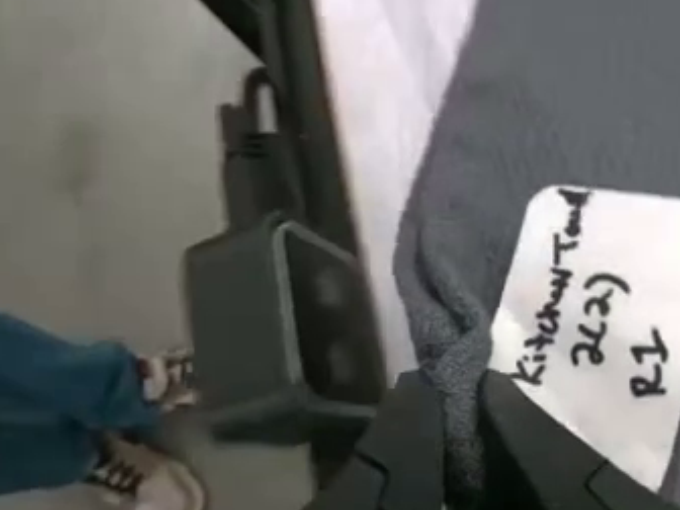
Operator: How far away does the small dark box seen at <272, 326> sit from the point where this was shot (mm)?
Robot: 138
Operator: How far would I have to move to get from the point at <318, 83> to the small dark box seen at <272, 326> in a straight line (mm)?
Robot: 99
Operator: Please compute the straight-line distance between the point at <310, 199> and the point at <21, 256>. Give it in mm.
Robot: 1338
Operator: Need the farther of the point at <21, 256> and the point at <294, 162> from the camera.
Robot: point at <21, 256>
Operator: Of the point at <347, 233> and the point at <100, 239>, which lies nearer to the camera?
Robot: point at <347, 233>
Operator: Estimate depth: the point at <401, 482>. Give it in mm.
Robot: 67
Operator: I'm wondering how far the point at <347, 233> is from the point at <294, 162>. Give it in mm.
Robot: 35
